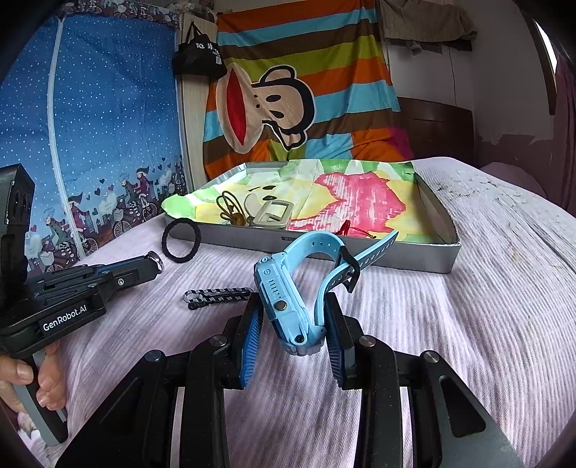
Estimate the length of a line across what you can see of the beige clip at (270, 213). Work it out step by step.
Actual size ≈ 3.7 cm
Opposite edges: (257, 211), (290, 217)
Size in the image = √((290 − 257)² + (217 − 211)²) = 34 px
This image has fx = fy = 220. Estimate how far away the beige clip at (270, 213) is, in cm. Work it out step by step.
Depth = focal length × actual size / size in the image = 220 × 3.7 / 34 = 23.9 cm
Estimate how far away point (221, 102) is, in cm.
121.3
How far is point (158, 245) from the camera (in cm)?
23.9
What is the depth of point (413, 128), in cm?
123.0
